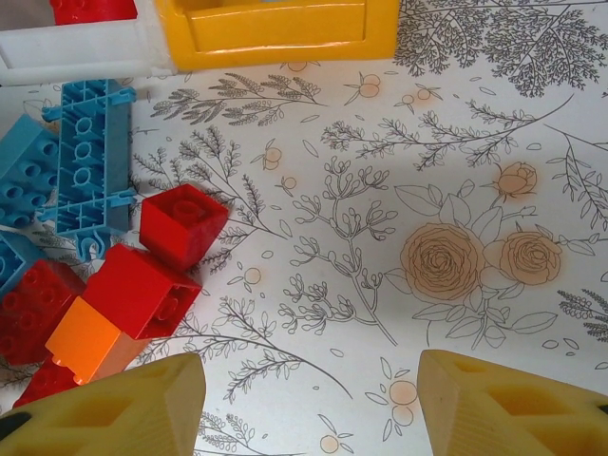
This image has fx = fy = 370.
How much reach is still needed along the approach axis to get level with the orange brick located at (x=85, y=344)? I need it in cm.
6.5cm

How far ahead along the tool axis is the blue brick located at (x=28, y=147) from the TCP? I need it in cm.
13.9cm

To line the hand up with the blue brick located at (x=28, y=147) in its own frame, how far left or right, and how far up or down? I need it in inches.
6.2in to the left; 1.0in up

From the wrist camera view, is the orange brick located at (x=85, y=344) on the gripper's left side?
Yes

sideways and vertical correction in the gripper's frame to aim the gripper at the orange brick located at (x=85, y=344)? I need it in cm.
10.5cm to the left; 5.2cm down

